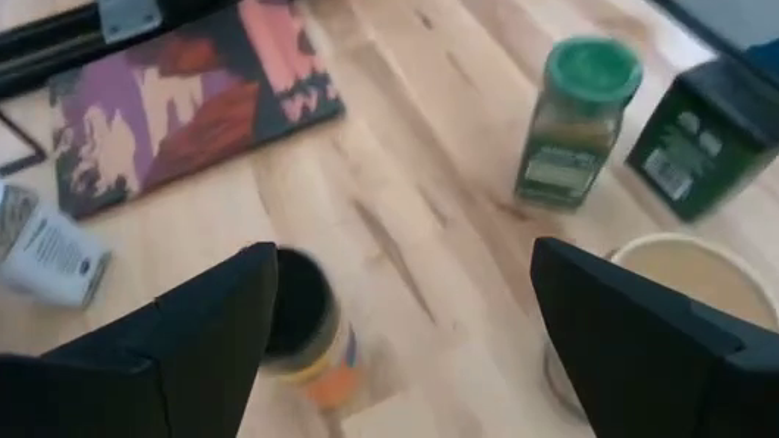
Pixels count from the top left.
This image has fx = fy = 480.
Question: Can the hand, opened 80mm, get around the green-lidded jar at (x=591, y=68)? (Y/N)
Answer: Y

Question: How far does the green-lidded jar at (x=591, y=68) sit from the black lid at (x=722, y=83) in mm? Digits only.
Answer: 80

